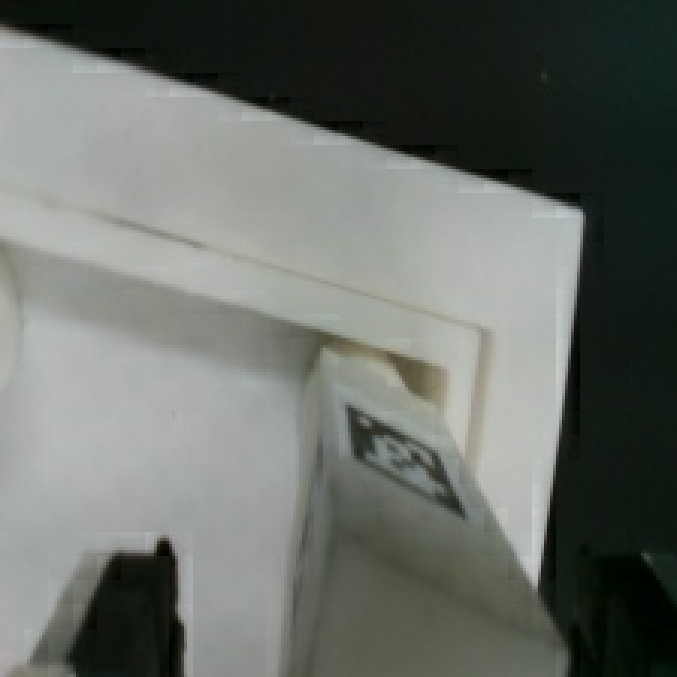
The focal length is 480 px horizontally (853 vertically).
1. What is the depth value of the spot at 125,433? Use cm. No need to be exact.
~14 cm.
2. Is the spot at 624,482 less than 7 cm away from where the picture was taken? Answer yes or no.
No.
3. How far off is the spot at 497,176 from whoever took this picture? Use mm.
~143 mm.
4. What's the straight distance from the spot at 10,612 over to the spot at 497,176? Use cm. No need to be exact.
~17 cm.
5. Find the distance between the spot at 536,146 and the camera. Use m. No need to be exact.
~0.14 m.
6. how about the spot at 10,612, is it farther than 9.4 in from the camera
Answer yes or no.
No.
